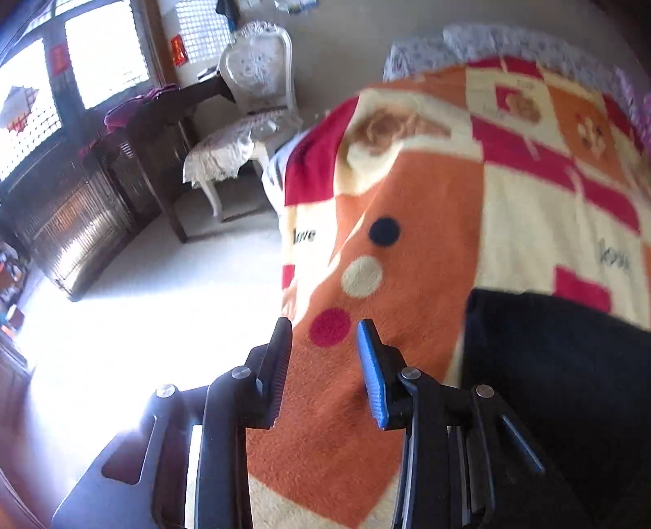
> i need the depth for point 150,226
Point 150,226 sits about 158.2 centimetres away.
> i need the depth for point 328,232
Point 328,232 sits about 38.2 centimetres away.
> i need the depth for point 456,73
Point 456,73 sits about 49.8 centimetres away.
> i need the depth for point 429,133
Point 429,133 sits about 37.0 centimetres away.
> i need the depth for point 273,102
Point 273,102 sits about 111.9 centimetres away.
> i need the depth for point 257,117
Point 257,117 sits about 102.8 centimetres away.
